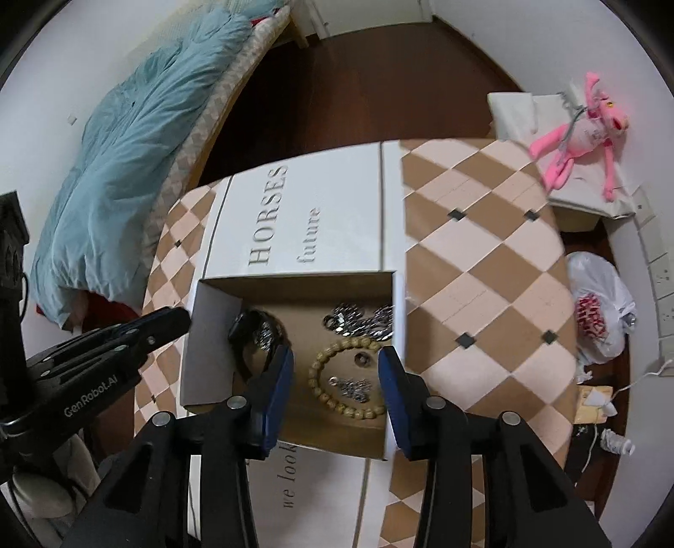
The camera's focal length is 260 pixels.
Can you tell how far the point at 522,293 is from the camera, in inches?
7.3 inches
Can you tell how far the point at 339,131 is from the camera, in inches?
36.5 inches
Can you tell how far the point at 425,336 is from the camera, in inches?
8.1 inches
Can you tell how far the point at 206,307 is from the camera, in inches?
8.6 inches
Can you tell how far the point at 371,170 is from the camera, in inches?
10.7 inches
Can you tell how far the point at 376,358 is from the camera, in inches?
8.4 inches
